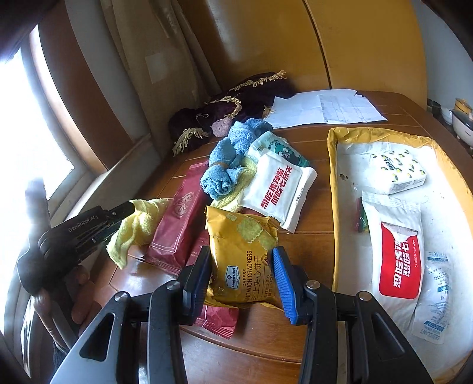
In camera coordinates, the spot at <257, 285> has a depth of 104 mm.
The spot at <316, 236> lies at roughly 174 mm from the camera.
Between the cracker packet near <243, 254> and the spot at <270, 166>, the one that comes first in depth is the cracker packet near <243, 254>.
Looking through the camera, the spot at <176, 64> is about 393 mm away.
In camera coordinates, the spot at <202, 357> has a depth of 123 mm.
From the cracker packet near <243, 254> to the spot at <114, 120> it is 445 mm.
The spot at <273, 143> and the spot at <114, 120> differ in depth, and the closer of them is the spot at <273, 143>.
